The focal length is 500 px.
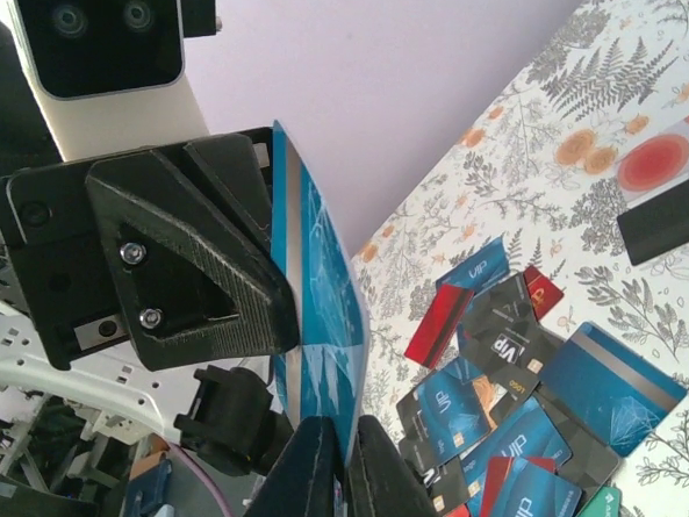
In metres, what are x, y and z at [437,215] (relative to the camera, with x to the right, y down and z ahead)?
(0.112, -0.052, 0.609)

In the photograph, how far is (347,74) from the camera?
0.643 meters

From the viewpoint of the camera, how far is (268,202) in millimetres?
132

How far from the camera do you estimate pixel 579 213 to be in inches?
16.81

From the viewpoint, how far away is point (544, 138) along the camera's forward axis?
20.52 inches

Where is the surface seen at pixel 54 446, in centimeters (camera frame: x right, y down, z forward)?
(-176.3, 114.0, 295.8)

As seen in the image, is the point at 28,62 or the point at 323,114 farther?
the point at 323,114

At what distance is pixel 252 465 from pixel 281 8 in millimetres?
511

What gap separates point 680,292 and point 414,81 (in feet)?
1.440

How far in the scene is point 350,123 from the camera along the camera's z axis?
67.4 cm

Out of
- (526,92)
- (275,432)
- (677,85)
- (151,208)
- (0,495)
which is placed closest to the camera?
(151,208)

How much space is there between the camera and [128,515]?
0.805m

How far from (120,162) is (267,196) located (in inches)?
1.75

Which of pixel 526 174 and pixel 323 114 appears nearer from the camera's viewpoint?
pixel 526 174

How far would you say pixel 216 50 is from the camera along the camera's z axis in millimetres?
609

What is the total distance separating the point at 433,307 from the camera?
514 millimetres

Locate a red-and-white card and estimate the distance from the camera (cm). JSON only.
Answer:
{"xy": [674, 152], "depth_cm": 38.1}

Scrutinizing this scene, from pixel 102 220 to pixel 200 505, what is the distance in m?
0.652
